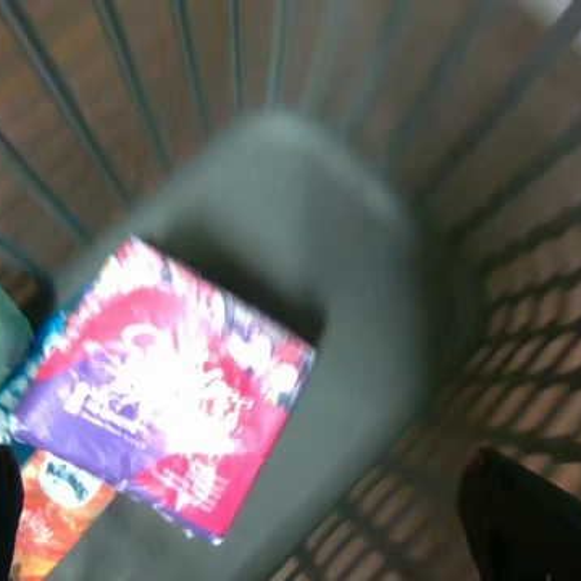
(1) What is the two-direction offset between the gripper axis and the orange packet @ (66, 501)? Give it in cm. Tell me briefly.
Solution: Go 9.9 cm to the left and 17.0 cm down.
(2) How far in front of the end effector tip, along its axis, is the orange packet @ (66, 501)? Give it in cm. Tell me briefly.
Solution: About 14.7 cm along the axis.
